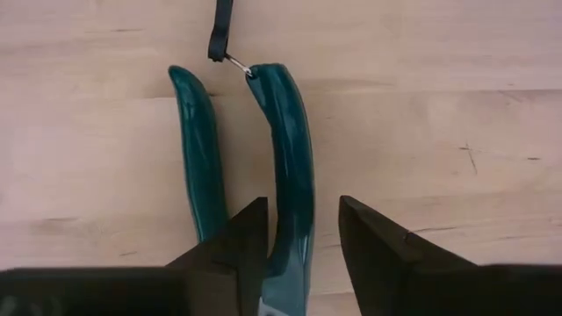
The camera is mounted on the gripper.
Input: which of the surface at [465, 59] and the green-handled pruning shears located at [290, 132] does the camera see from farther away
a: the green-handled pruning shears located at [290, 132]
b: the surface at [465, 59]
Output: b
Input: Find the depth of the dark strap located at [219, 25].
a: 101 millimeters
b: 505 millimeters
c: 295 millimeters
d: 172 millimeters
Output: a
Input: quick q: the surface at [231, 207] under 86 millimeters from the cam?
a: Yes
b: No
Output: b
